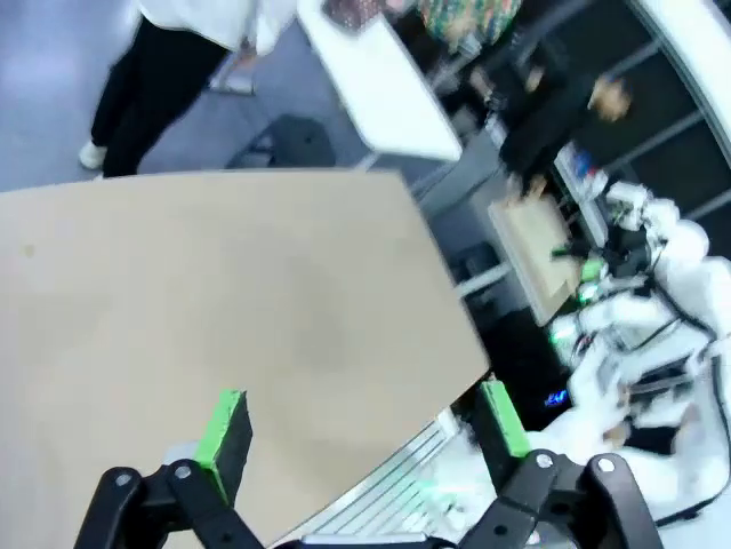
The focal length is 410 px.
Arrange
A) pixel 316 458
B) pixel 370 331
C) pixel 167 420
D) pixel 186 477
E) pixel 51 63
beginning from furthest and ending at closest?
1. pixel 51 63
2. pixel 370 331
3. pixel 316 458
4. pixel 167 420
5. pixel 186 477

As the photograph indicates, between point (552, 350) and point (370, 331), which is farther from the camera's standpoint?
point (552, 350)

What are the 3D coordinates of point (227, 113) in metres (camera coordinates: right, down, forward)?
(-0.723, -0.889, 2.001)

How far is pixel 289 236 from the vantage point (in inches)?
30.01

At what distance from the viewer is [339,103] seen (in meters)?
2.761

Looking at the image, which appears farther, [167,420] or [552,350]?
[552,350]

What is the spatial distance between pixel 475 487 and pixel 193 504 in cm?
95.2

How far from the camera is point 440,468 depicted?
0.966 m

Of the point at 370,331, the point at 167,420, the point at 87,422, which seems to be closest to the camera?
the point at 87,422

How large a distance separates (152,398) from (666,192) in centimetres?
406.9

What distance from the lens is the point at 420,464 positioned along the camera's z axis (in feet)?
3.117

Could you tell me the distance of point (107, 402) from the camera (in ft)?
1.432

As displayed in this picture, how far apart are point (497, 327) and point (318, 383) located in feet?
5.503

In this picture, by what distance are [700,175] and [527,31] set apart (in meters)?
2.180

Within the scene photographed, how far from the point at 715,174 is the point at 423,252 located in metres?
3.444

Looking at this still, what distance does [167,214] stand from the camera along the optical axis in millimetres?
598

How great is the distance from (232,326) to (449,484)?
0.668 m

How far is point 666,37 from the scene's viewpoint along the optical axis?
2435mm

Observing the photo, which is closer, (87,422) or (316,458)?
(87,422)

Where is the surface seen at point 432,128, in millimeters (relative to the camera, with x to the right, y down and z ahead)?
(255, -567, 1459)

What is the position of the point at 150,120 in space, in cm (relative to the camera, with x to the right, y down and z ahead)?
(-64.3, -48.3, 106.9)

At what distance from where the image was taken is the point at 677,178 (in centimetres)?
288.6

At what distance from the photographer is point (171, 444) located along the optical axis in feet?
1.556
